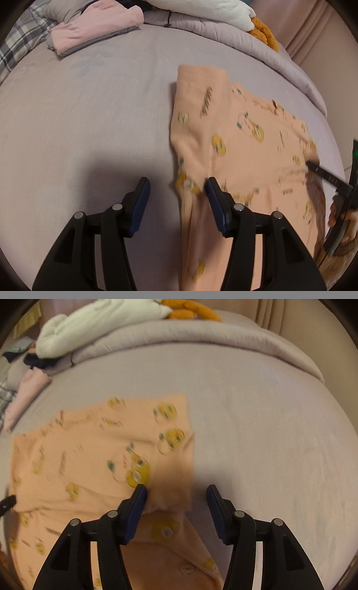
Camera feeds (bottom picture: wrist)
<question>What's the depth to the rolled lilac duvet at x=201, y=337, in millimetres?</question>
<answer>303 millimetres.</answer>
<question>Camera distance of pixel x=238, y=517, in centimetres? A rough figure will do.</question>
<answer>7 centimetres.</answer>
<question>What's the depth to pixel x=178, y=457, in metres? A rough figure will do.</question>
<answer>0.12 metres.</answer>
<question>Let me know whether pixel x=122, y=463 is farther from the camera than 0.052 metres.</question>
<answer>Yep.</answer>
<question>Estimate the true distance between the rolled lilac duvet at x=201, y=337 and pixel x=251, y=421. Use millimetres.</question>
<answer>339 millimetres.</answer>
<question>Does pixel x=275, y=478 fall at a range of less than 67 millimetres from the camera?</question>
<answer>Nope.</answer>
